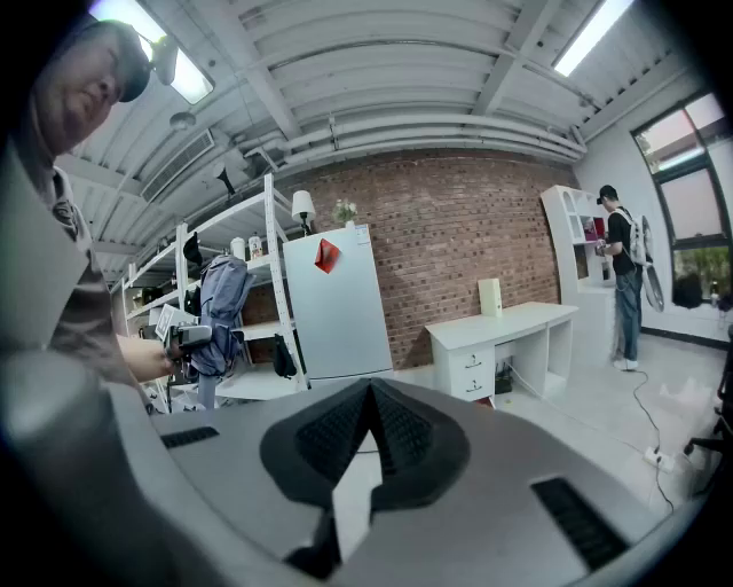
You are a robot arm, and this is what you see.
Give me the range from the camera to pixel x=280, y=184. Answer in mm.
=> 1582 millimetres
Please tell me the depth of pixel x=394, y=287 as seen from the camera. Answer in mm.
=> 1535 millimetres
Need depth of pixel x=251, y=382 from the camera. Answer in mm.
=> 1147 millimetres
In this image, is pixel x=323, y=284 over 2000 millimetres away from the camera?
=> No
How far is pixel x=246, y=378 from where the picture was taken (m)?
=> 1.215 metres
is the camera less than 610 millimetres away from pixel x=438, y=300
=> No
